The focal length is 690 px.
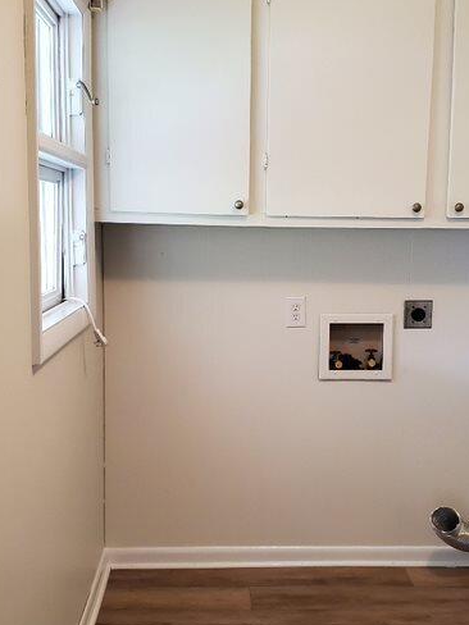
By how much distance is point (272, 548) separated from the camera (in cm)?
267

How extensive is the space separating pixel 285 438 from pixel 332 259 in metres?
0.71

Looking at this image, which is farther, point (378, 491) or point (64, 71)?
point (378, 491)

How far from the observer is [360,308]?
2601 millimetres

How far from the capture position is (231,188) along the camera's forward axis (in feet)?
7.65

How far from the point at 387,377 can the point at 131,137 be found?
128 centimetres

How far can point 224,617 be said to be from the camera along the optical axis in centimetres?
232

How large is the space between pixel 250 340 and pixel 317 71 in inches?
38.3

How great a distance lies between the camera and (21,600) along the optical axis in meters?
1.46

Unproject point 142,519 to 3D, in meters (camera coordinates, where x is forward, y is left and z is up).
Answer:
(2.66, 0.35, -0.80)

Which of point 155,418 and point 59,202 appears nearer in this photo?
point 59,202

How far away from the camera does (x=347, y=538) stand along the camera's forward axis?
106 inches

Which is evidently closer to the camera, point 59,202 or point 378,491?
point 59,202

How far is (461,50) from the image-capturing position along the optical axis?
90.4 inches

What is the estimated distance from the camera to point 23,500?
1493 millimetres

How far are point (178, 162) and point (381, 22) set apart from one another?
80 centimetres

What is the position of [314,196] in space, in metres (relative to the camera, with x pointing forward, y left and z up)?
(2.34, -0.27, 0.39)

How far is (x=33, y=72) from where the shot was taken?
1.52m

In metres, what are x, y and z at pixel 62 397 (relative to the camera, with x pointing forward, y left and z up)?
(1.89, 0.47, -0.23)

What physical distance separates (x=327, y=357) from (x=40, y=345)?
1297 mm

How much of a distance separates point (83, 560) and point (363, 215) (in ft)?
4.78
